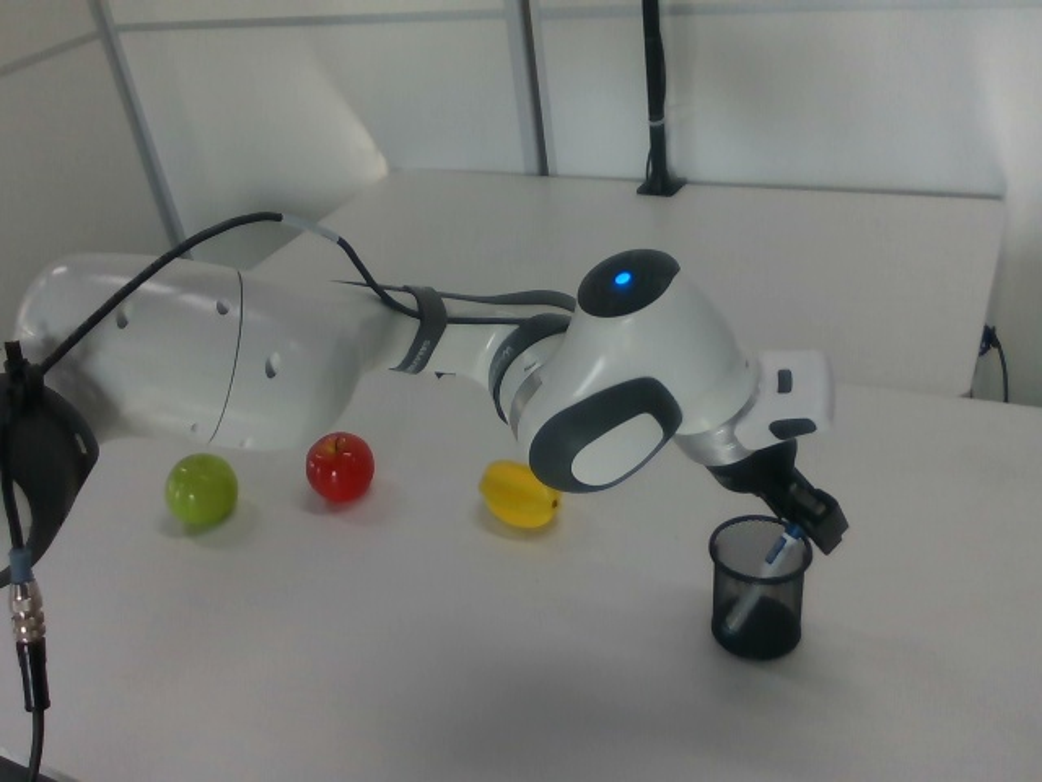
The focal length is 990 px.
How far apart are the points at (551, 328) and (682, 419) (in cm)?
11.8
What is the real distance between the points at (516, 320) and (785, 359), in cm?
20.4
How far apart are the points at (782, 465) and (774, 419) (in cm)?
7.5
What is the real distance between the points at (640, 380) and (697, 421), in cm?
7.1
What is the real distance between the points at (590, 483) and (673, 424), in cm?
7.1
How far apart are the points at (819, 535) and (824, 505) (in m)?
0.03
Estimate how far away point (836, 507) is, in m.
0.78
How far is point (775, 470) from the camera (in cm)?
77.5
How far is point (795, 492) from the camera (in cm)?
79.4
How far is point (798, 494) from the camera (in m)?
0.79
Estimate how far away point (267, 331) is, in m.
0.57
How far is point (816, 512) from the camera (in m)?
0.78
